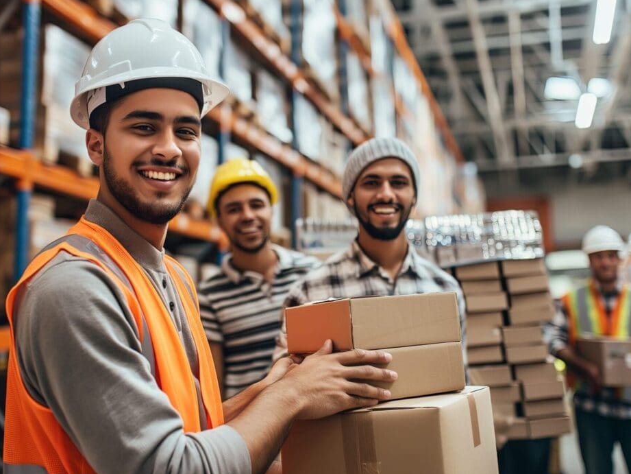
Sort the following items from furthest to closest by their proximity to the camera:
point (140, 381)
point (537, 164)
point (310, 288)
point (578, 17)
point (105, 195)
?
point (537, 164), point (578, 17), point (310, 288), point (105, 195), point (140, 381)

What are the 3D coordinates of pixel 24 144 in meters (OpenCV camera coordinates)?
(-1.26, -0.40, 2.84)

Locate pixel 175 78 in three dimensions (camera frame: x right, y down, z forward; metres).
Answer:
(-0.32, -0.36, 1.51)

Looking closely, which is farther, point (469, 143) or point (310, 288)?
point (469, 143)

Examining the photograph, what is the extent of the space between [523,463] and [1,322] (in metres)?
3.12

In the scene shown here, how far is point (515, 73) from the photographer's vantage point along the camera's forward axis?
15.3 meters

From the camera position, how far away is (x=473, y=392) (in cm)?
172

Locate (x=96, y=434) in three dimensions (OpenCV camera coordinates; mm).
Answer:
(-387, 349, 1162)

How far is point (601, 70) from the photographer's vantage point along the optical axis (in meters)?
17.6

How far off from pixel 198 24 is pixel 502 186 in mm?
23342

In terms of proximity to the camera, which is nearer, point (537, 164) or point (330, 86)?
point (330, 86)

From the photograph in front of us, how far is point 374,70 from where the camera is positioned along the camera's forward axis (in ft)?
27.0

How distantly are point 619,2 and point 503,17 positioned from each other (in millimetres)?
3087

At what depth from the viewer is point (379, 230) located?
281 cm

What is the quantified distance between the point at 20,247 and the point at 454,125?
61.0 feet

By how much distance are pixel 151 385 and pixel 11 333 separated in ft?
1.06

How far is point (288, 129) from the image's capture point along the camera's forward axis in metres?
5.94

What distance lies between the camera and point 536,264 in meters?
3.97

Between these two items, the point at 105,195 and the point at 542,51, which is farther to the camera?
the point at 542,51

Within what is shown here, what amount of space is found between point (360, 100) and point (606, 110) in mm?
12374

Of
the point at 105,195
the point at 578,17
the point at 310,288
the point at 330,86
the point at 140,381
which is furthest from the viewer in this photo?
the point at 578,17

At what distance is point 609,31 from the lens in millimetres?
10390

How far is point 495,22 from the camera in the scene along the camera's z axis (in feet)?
52.2
